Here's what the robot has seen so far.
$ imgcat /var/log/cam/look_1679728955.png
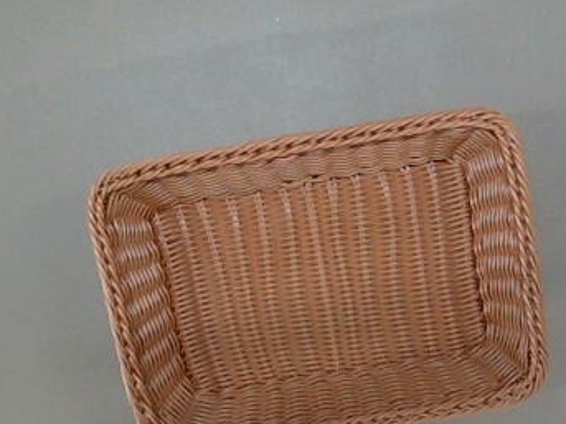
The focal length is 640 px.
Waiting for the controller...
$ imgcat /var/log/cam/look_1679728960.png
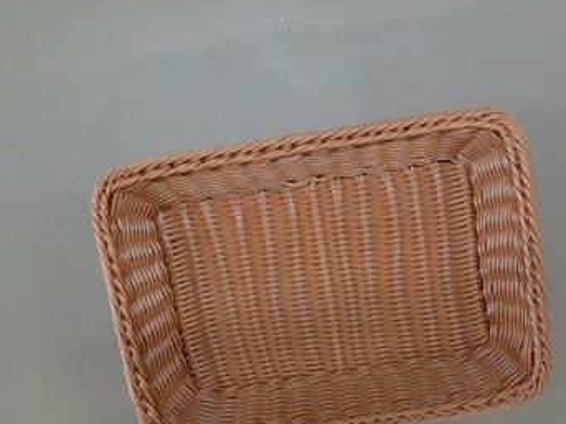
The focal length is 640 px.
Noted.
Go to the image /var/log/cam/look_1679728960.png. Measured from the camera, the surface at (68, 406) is fifty-eight centimetres away.
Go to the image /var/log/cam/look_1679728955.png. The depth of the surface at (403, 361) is fifty-six centimetres.
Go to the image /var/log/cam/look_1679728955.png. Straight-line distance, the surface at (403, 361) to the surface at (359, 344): four centimetres.
